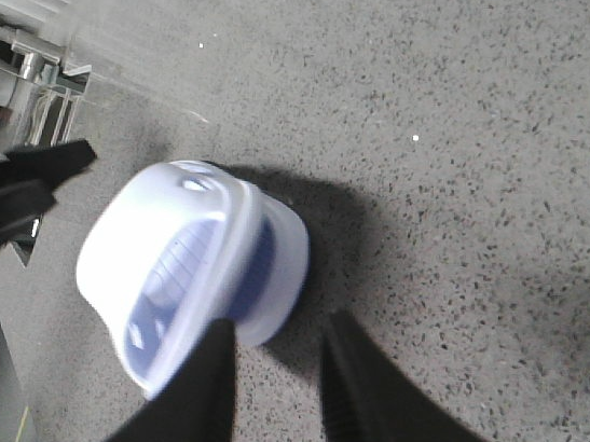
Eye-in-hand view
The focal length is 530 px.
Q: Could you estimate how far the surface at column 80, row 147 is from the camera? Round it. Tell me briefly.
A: The surface at column 80, row 147 appears at a camera distance of 0.45 m.
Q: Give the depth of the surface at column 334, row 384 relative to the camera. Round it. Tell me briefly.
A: The camera sees the surface at column 334, row 384 at a depth of 0.10 m.
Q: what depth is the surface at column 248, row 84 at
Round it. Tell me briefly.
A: The surface at column 248, row 84 is at a depth of 0.40 m.
